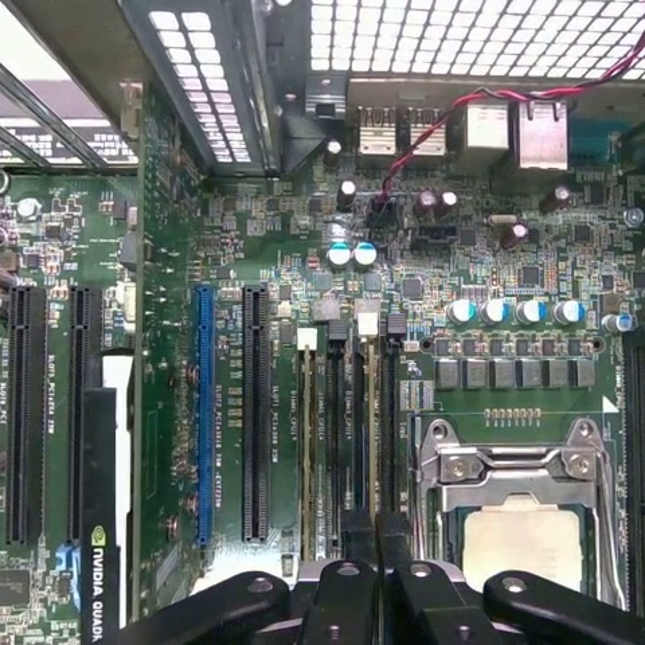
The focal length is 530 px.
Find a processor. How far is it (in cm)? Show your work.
Location: (522, 538)
Edges: (463, 542), (579, 541)
Apparent size = √((579 − 463)² + (542 − 541)²) = 116 px
Real size ≈ 4.2 cm
Depth = focal length × real size ÷ apparent size = 530 × 4.2 ÷ 116 = 19.2 cm
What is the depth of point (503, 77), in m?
0.17
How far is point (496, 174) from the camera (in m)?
0.19
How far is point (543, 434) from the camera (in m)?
0.20
